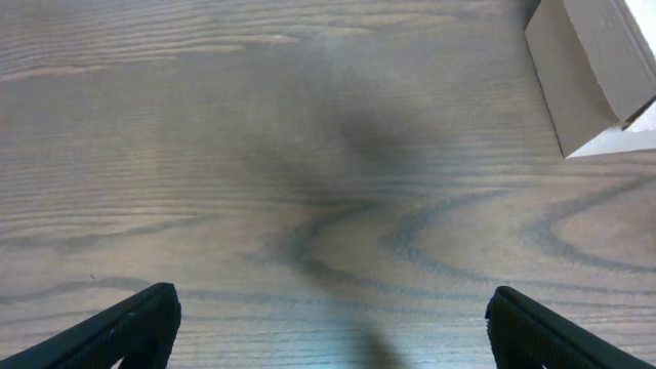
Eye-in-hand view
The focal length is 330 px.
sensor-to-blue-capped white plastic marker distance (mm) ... not in the image
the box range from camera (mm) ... 232
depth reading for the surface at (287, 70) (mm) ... 339
